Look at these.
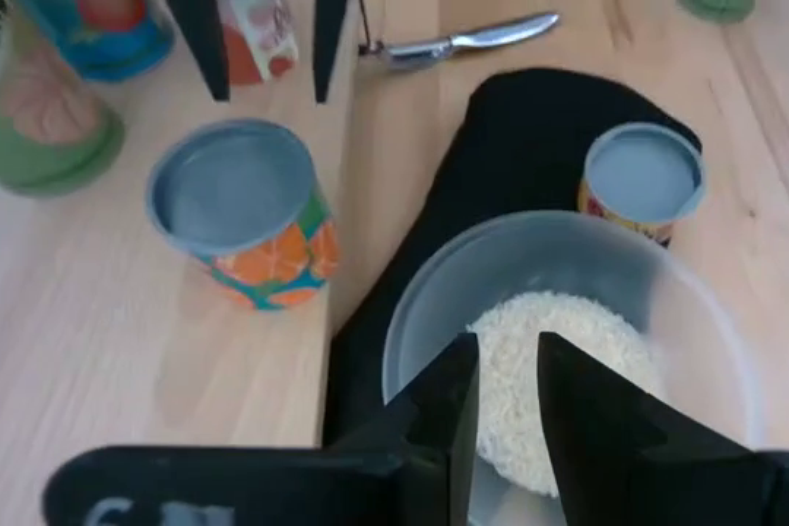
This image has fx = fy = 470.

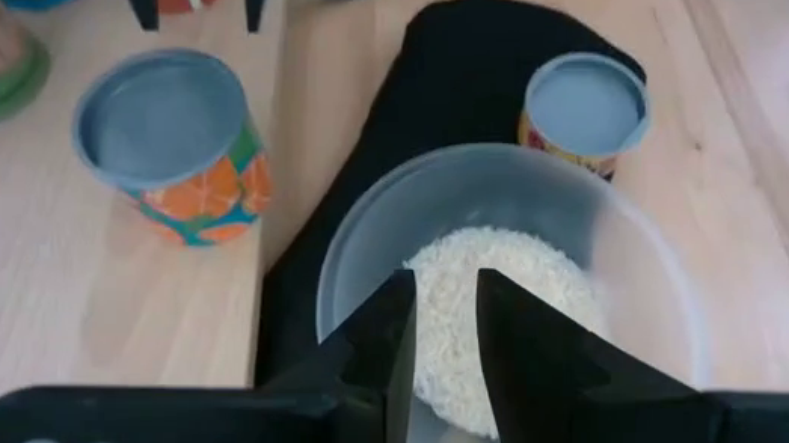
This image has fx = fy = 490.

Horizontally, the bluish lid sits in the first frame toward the right.
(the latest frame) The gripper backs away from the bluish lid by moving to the left.
